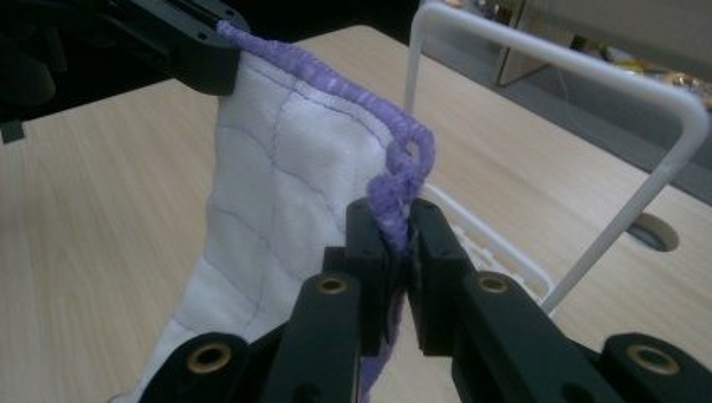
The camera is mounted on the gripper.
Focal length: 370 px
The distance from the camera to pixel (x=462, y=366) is 7.1 centimetres.
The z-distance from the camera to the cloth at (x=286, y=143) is 12.1 centimetres.
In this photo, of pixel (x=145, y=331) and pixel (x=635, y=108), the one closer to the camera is pixel (x=145, y=331).
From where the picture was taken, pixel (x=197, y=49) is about 11.9 centimetres away.
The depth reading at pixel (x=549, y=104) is 162.5 centimetres.
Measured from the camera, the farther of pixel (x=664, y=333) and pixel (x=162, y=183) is pixel (x=162, y=183).
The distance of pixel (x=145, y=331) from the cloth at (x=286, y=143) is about 23.8 centimetres.
